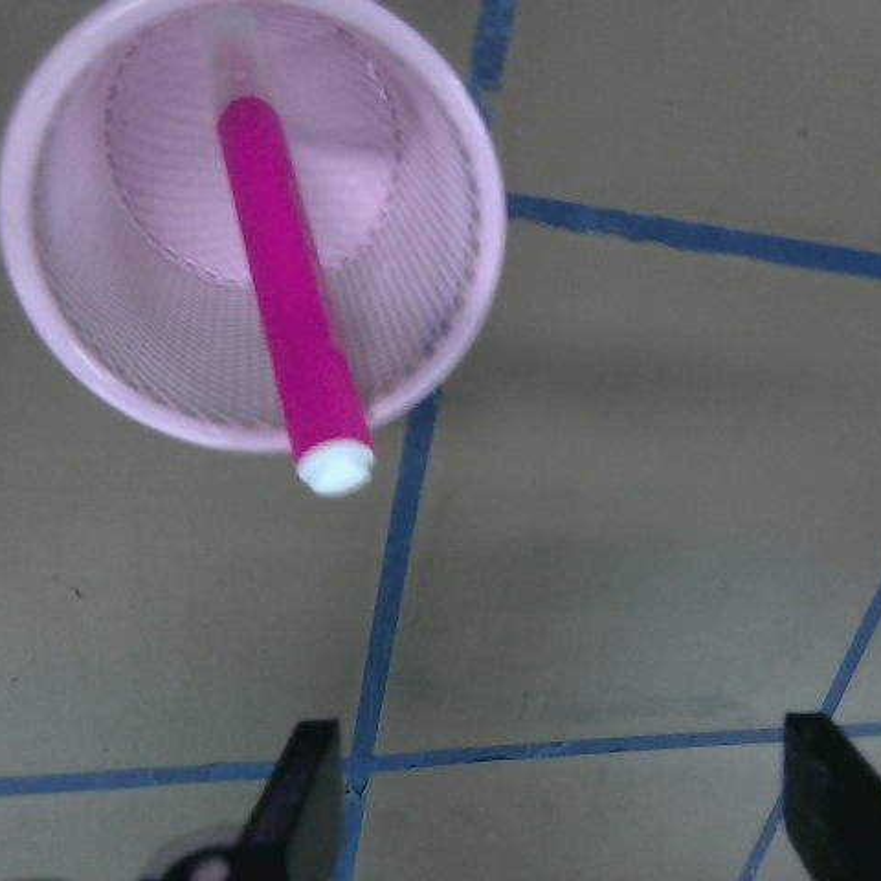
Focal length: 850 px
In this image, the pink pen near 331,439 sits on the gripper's left.
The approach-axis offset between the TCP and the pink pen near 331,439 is 7mm.
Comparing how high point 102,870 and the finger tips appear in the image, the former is lower.
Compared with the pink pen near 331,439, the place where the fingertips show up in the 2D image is lower.
